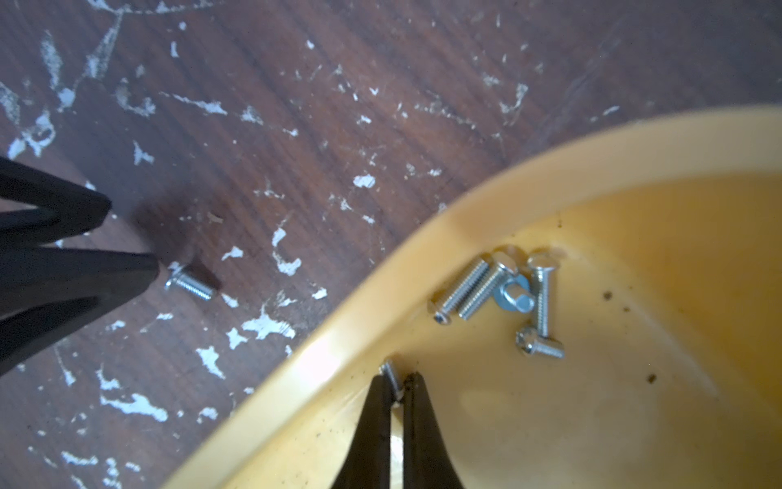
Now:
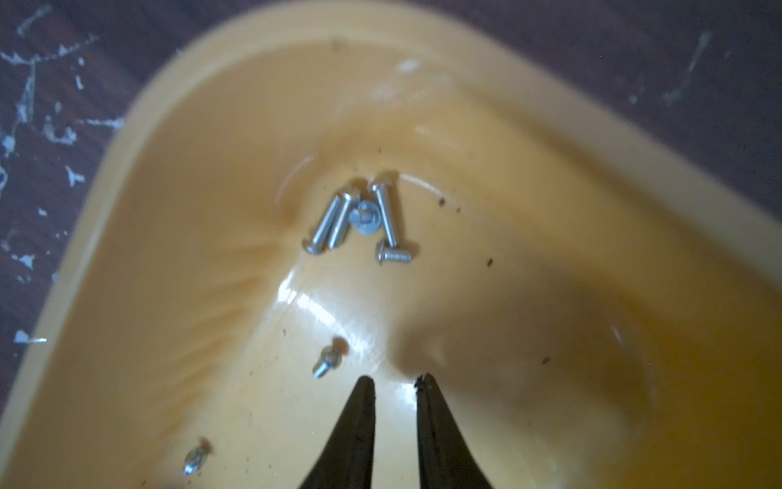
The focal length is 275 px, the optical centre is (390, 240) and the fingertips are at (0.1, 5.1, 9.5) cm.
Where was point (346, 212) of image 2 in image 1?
[493, 282]
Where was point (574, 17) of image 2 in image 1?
out of view
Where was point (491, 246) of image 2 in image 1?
[659, 361]
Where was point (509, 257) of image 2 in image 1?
[679, 380]
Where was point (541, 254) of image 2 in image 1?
[718, 387]
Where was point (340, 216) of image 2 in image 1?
[483, 285]
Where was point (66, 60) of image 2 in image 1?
[164, 20]
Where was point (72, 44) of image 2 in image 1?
[176, 4]
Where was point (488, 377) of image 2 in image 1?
out of view
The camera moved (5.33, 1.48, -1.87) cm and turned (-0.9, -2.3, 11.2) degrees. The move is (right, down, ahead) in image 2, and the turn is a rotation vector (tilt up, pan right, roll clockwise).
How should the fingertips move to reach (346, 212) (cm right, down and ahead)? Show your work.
In image 1: (493, 282)
Lens distortion: small
With the camera's turn undone = (493, 282) rotated by (0.9, 2.3, -11.2) degrees = (511, 256)
Disparity in x = 511 - 346 = 165 px
Pixels from centre = 511 - 390 = 121 px
Depth = (focal length · move right - pixels from centre · move ahead) / disparity = (275 · 5.33 - 121 · (-1.87)) / 165 = (1465.75 - (-226.27)) / 165 = 1692.02 / 165 = 10.3 cm
Right of the camera = (x - centre x) · depth / focal length = (346 - 390) · 10.3 / 275 = -1.6 cm
Down from the camera = (y - centre y) · depth / focal length = (212 - 240) · 10.3 / 275 = -1.0 cm
Offset = (right, down, depth) - fingertips = (-1.6, -1.0, 10.3) - (0.1, 5.1, 9.5) = (-1.7, -6.1, 0.8) cm
Would the fingertips close on that exact spot? no
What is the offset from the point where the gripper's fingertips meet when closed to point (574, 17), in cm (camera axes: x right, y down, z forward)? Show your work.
In image 1: out of view, so can't triangulate
Depth ≈ 9.0 cm
Right of the camera ≈ 6.0 cm
Down from the camera ≈ -6.8 cm
Offset = (right, down, depth) - fingertips = (6.0, -6.8, 9.0) - (0.1, 5.1, 9.5) = (5.9, -11.9, -0.5) cm
Would the fingertips close on that exact spot? no
